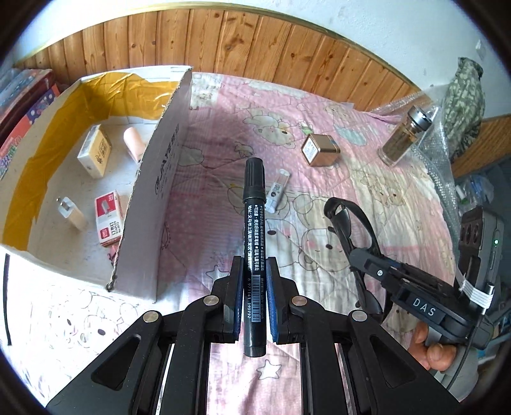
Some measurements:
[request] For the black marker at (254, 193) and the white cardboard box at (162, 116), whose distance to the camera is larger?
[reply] The white cardboard box.
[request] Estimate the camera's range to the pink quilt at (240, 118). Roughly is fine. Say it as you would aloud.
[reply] Thirty-seven centimetres.
